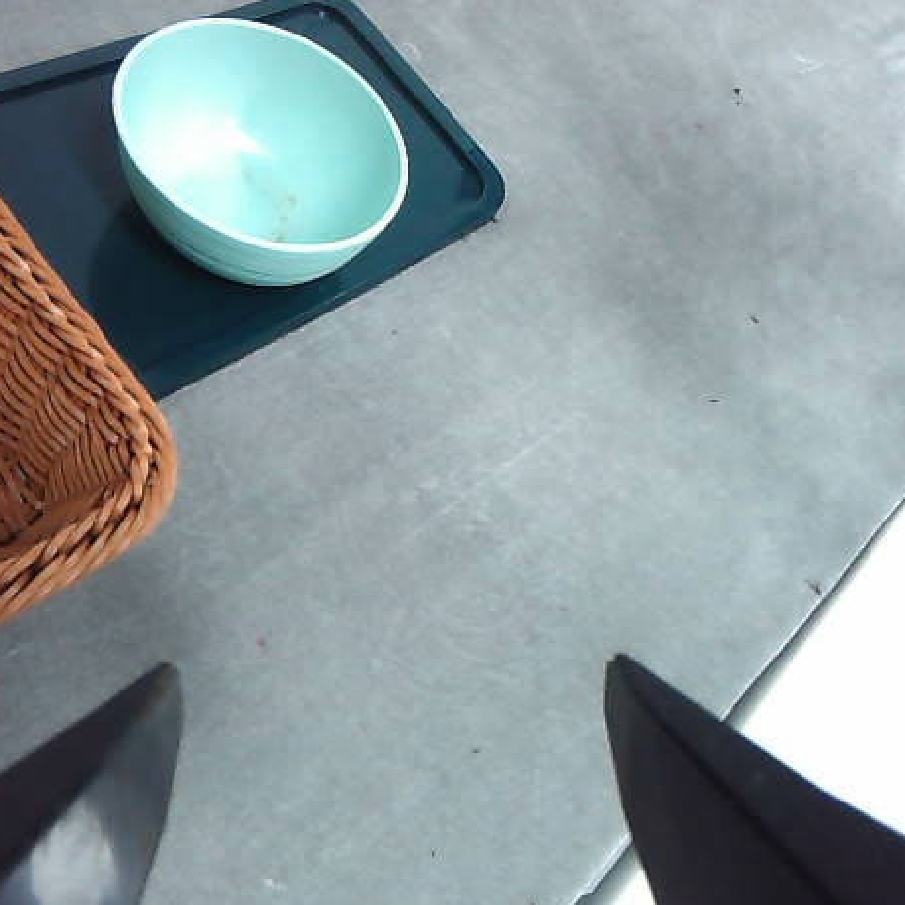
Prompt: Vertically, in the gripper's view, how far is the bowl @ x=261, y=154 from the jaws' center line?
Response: Nudge it 0.062 m up.

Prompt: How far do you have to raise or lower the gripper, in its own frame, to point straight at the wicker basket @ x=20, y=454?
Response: Go 0.035 m down.

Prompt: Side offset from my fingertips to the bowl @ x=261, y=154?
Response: 0.066 m to the left, more or less.

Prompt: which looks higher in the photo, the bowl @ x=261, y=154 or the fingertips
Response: The bowl @ x=261, y=154 is higher in the photo.

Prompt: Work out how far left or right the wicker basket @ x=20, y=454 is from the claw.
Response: 0.134 m to the left, approximately.

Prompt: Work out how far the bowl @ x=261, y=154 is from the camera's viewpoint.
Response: I'd say 0.424 m.

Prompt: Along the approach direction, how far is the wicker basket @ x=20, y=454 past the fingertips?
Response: Estimated 0.195 m.

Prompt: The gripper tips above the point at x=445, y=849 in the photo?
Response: Yes.

